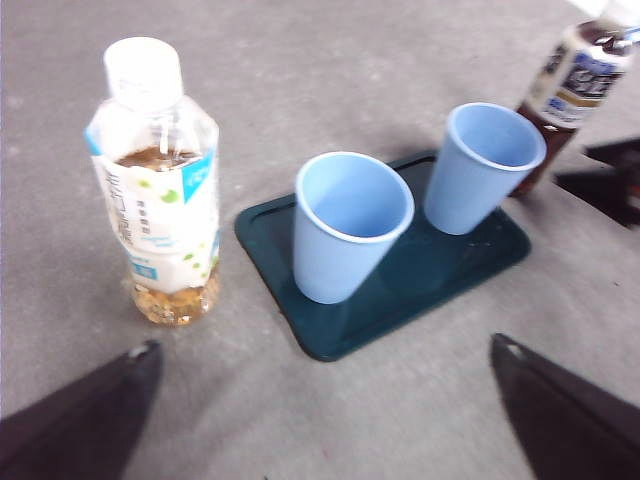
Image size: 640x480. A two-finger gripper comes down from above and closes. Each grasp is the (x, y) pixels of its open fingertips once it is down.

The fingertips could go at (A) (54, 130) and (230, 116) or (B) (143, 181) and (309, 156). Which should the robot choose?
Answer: A

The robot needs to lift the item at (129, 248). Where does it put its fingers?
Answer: [[70, 131], [219, 116]]

